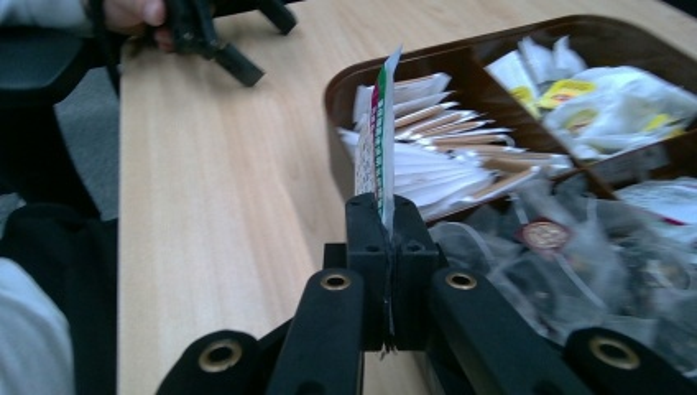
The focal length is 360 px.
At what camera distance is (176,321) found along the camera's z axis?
0.204 meters

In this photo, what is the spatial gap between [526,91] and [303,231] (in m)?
0.188

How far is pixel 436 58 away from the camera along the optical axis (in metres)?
0.260

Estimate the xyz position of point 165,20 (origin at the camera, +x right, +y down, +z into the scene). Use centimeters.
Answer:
(-15.9, -15.4, 31.0)

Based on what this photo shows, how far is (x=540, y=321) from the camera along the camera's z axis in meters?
0.150

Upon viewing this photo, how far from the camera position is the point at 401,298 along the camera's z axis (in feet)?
0.263

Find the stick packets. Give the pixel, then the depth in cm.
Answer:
[461, 157], 20.5 cm

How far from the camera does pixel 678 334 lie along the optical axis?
5.74 inches

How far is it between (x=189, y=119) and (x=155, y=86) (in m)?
0.066

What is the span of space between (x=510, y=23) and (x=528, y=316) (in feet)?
1.181

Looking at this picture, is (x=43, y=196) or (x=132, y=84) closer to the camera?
(x=132, y=84)

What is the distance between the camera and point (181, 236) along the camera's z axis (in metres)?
0.238

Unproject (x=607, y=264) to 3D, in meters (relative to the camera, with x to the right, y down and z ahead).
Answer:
(0.119, 0.031, 0.162)

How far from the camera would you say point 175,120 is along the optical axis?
30.6 cm

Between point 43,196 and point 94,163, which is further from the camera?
point 94,163

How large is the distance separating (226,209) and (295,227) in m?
0.052

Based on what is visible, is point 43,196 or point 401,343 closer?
point 401,343

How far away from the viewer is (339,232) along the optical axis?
238 mm
